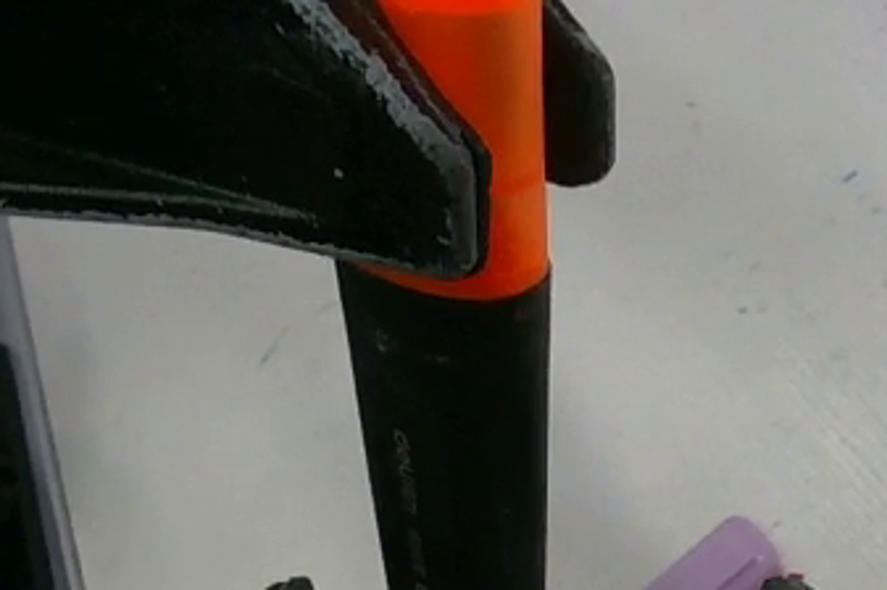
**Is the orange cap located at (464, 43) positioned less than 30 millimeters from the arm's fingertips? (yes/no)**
no

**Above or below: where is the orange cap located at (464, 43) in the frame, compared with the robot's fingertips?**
The orange cap located at (464, 43) appears above the robot's fingertips in the frame.

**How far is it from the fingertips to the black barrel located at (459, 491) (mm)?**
Around 38 millimeters to the black barrel located at (459, 491).

